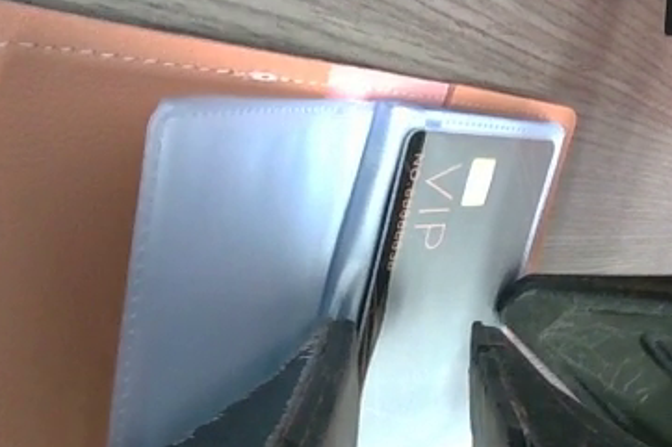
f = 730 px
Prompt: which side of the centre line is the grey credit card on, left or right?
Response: right

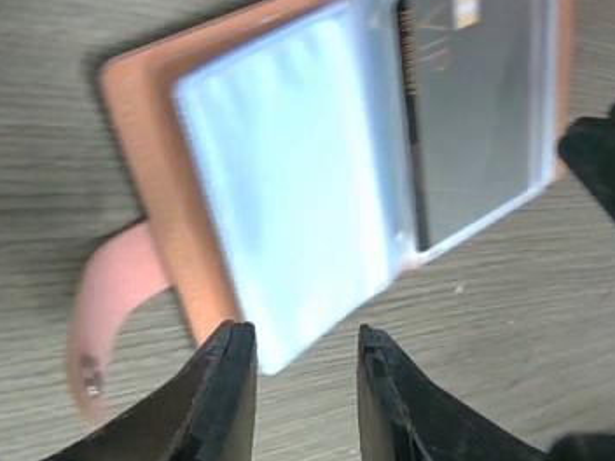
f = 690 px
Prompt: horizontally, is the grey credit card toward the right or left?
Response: right

